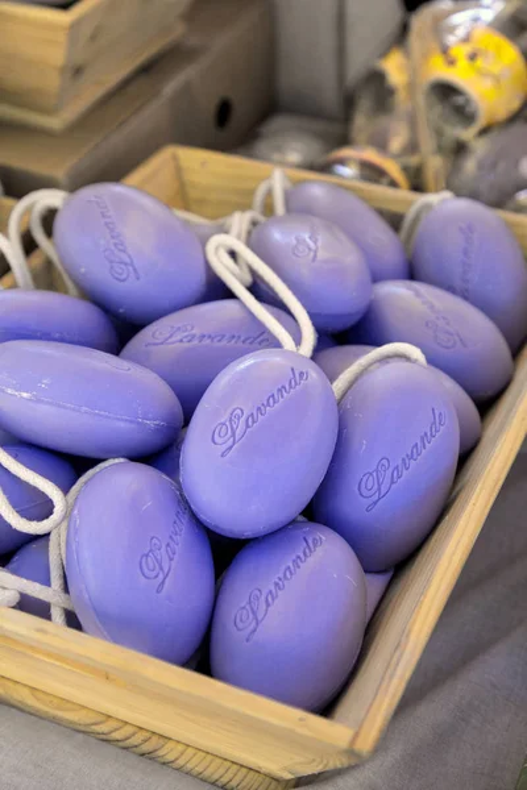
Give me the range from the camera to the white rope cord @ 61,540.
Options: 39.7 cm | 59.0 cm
59.0 cm

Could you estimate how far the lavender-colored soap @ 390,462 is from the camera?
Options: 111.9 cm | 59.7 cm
59.7 cm

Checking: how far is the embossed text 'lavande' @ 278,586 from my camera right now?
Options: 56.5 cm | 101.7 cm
56.5 cm

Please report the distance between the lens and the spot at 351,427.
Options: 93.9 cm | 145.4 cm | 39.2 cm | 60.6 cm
60.6 cm

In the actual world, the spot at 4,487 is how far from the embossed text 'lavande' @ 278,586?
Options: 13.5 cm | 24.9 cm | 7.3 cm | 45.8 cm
13.5 cm

